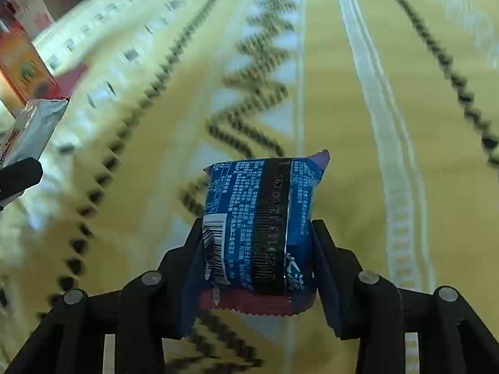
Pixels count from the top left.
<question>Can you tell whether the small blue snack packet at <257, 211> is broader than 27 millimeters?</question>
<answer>yep</answer>
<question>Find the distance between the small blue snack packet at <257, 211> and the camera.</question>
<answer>0.103 meters</answer>
